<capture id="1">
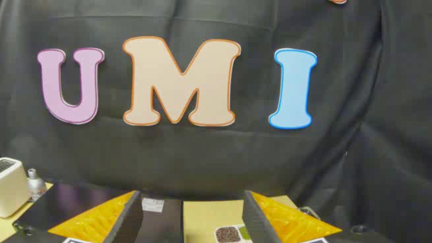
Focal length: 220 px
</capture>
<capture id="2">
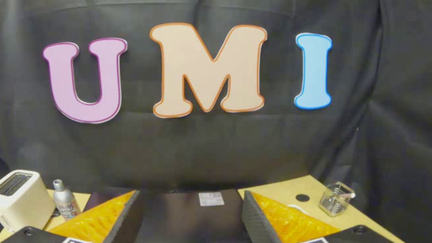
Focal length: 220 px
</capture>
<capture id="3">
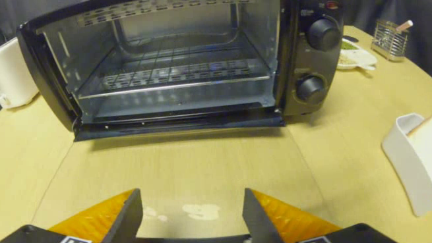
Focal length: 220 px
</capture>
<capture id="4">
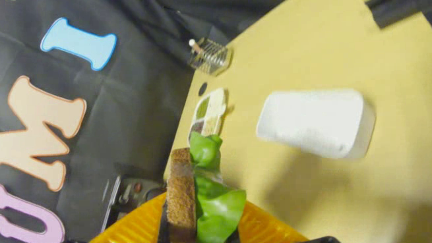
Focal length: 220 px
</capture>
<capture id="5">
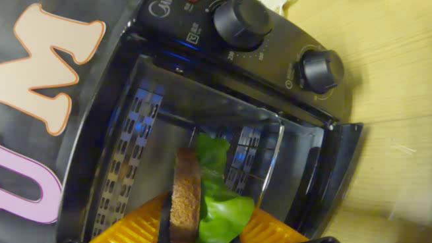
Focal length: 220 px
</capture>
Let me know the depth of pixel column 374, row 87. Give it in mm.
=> 161
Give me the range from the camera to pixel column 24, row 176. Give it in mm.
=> 414
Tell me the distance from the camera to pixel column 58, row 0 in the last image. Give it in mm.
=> 430
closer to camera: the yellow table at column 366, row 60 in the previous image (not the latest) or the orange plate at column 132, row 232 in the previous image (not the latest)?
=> orange plate
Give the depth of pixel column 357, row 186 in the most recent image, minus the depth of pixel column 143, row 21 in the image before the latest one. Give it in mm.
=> -656
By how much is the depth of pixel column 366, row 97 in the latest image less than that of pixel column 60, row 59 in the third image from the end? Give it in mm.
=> 34
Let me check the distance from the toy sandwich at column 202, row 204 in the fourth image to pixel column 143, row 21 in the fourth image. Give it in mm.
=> 941
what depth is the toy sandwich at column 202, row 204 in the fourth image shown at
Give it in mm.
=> 104
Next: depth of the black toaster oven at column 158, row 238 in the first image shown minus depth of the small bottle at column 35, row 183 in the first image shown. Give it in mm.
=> -115
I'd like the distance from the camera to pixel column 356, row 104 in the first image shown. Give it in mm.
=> 791
